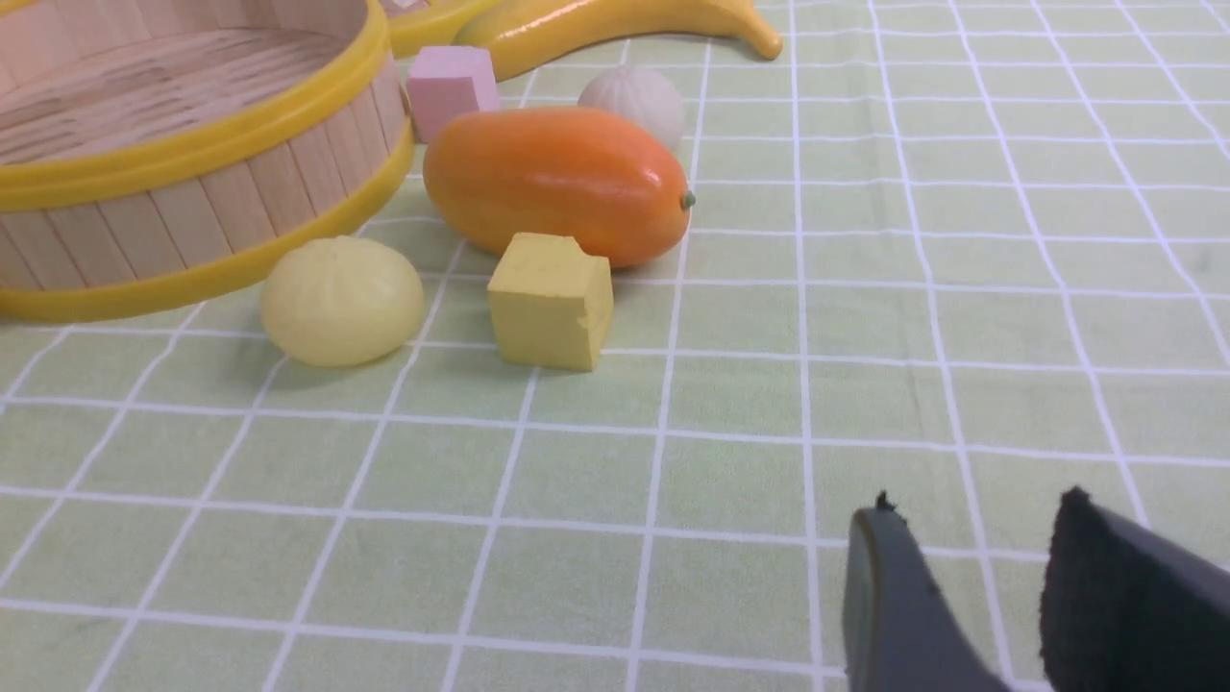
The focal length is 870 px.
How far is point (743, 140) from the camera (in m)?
0.407
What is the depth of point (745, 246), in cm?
35.3
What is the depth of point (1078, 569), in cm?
10.5
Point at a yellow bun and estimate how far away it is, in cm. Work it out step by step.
Pixel: (343, 284)
Edge pixels: (342, 236), (342, 366)
Size in pixels = 366 − 236 = 130 px
True size ≈ 4.8 cm
Distance from the camera = focal length × true size ÷ size in pixels = 870 × 4.8 ÷ 130 = 32.1 cm
